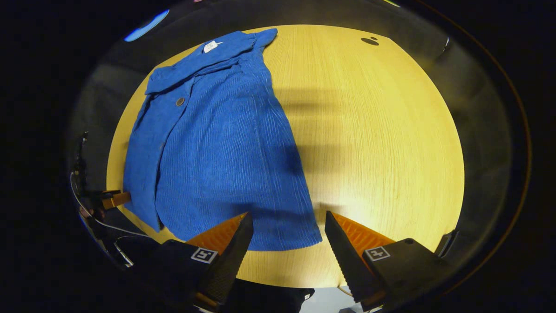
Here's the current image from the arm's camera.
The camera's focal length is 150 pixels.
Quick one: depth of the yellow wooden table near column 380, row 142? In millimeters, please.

approx. 160 millimeters

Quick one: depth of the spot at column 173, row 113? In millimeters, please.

approx. 239 millimeters

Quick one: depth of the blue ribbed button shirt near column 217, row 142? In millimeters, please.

approx. 190 millimeters

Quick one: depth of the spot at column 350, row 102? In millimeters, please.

approx. 183 millimeters

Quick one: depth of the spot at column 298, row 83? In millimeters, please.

approx. 210 millimeters

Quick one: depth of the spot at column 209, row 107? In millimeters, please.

approx. 214 millimeters

